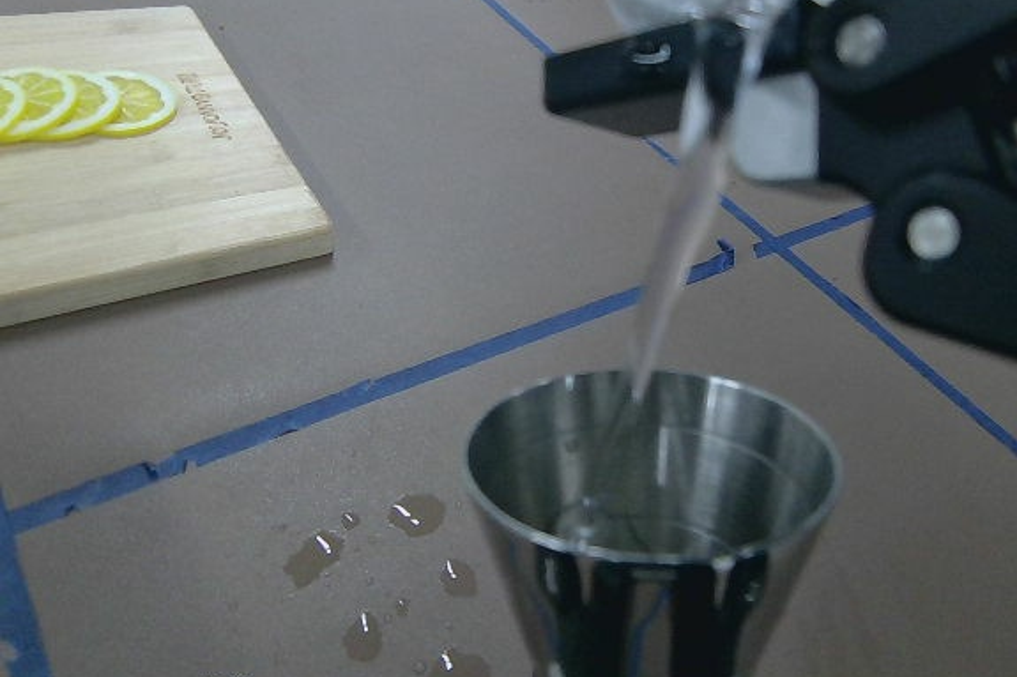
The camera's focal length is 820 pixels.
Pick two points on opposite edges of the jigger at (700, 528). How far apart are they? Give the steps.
True size ≈ 5.2 cm
Edges: (485, 528), (819, 528)
Size in pixels = 819 − 485 = 334 px
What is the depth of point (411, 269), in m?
0.406
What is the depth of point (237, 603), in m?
0.267
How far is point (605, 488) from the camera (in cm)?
16.1
